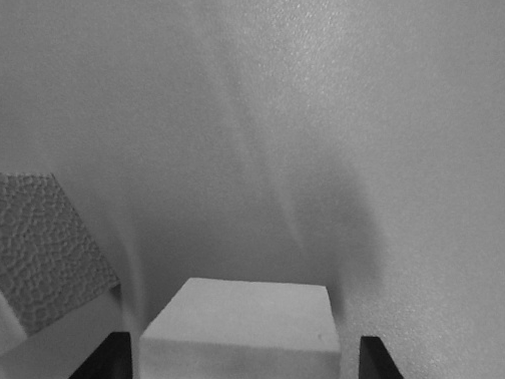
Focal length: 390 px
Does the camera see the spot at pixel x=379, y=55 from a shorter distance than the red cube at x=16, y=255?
No

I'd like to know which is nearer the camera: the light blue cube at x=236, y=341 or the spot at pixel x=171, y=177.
The light blue cube at x=236, y=341

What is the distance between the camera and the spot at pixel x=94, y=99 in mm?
Approx. 174 millimetres

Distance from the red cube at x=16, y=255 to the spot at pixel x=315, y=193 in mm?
Approx. 114 millimetres

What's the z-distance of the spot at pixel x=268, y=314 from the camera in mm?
Approx. 137 millimetres

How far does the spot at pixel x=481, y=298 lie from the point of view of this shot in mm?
Approx. 163 millimetres

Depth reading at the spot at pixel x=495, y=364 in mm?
Approx. 164 millimetres

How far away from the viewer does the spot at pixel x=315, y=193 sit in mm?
Approx. 167 millimetres

